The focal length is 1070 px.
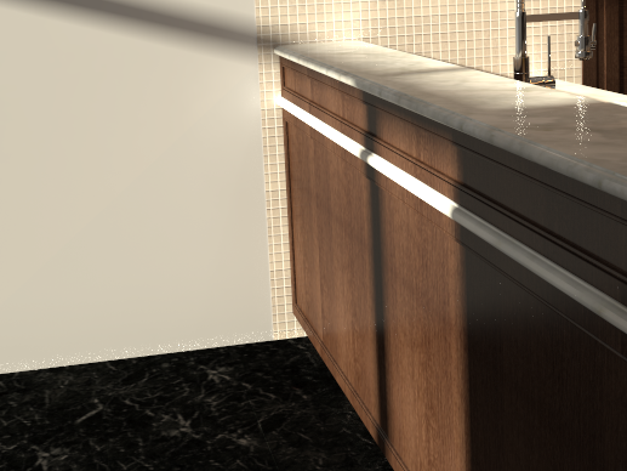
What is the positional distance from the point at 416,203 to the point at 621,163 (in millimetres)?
884

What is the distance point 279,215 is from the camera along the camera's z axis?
3.94 m

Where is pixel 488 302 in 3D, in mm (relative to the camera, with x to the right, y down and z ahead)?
(328, 125, 2036)

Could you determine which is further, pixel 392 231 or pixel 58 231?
pixel 58 231

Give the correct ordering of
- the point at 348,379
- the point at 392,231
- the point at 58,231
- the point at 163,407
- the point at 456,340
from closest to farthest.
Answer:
the point at 456,340 → the point at 392,231 → the point at 348,379 → the point at 163,407 → the point at 58,231

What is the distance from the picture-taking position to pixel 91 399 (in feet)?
11.8

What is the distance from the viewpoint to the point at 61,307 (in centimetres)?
384

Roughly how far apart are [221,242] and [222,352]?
400 mm

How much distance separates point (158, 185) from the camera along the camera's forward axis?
12.5 feet

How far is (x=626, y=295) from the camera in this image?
1.48 meters

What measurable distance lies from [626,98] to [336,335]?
1.18 m

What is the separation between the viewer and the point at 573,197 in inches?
63.4

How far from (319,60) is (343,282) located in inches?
26.2

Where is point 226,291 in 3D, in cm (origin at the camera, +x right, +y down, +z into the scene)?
(-32, 20, 396)

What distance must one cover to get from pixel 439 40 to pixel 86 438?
6.09 ft

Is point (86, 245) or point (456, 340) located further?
point (86, 245)

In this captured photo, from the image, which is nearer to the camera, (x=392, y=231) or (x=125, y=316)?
(x=392, y=231)

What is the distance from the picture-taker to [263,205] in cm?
392

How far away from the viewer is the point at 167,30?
3.69 m

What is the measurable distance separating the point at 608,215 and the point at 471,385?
760 mm

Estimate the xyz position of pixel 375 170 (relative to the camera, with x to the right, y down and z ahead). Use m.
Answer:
(0.16, -0.16, 2.68)

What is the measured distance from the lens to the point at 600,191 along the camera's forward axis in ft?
4.97

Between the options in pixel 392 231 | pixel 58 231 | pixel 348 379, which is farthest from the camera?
pixel 58 231
